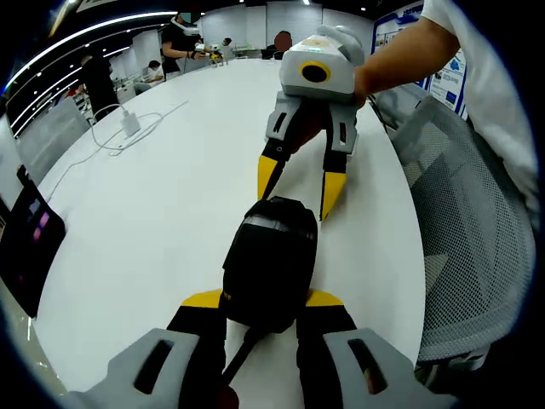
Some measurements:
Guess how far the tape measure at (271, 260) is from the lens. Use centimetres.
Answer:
7.9 centimetres
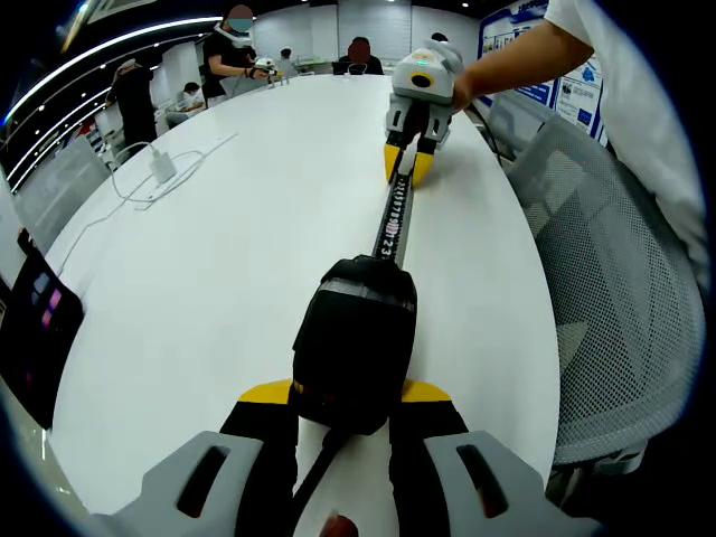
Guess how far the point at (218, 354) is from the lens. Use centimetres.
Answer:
15.7 centimetres
